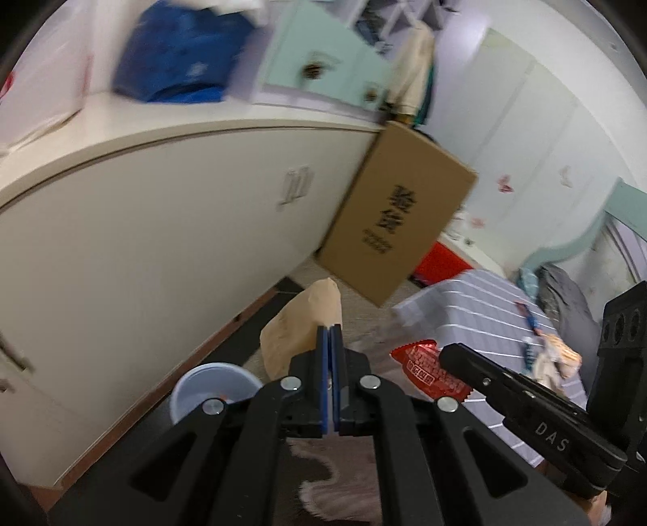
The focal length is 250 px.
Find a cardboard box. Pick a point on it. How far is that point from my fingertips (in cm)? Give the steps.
Where the fingertips would meet: pixel (324, 334), depth ≈ 13.1 cm
Cardboard box: pixel (409, 187), depth ≈ 95.0 cm
Ahead = object depth − fingertip depth = 95.0 − 13.1 = 81.9 cm
Right of the fingertips ≈ 34.9 cm
Down from the fingertips ≈ -37.5 cm
Straight-line distance = √(ahead² + right² + down²) = √(81.9² + 34.9² + (-37.5)²) = 96.6 cm
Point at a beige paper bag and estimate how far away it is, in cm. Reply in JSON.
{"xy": [288, 335], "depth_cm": 14.1}
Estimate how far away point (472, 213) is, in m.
1.47
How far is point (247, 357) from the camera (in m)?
0.85
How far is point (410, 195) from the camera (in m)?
0.97
